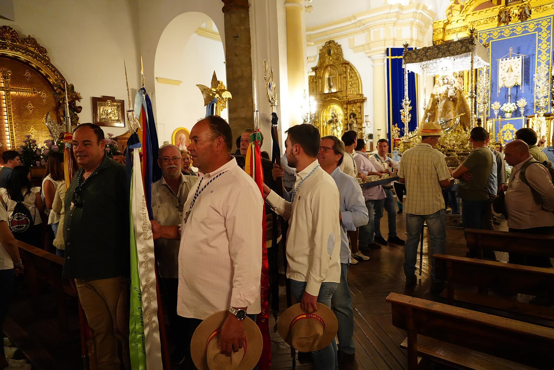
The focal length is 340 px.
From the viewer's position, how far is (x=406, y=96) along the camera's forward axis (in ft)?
35.0

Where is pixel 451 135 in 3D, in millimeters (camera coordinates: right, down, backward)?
(4394, -1254, -8602)

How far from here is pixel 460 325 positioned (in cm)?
190

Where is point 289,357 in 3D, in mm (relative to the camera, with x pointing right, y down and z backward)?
(96, 1346, -2662)

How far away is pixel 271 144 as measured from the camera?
6.67m

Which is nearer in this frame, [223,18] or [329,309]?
[329,309]

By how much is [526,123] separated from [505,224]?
909cm

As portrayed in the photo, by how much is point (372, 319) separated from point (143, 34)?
9.43 meters

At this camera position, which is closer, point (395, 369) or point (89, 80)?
point (395, 369)

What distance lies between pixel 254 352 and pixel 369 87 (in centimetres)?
1351

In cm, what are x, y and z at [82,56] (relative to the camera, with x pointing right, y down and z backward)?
(-479, -318, -841)

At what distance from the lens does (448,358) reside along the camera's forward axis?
2180mm

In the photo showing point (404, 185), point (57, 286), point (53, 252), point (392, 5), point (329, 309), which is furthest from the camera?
point (392, 5)

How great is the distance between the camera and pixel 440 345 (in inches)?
92.8

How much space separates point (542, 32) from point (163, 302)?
55.4 ft

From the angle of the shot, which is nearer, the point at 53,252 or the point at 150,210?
the point at 150,210

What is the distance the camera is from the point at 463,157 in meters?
8.23

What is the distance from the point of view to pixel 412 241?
13.3 ft

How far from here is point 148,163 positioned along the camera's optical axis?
2162mm

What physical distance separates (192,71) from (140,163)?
10393 millimetres

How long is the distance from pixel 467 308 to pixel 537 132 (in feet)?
41.6

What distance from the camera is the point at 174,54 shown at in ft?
31.1

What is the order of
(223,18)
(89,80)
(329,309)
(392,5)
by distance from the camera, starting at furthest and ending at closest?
1. (392,5)
2. (89,80)
3. (223,18)
4. (329,309)
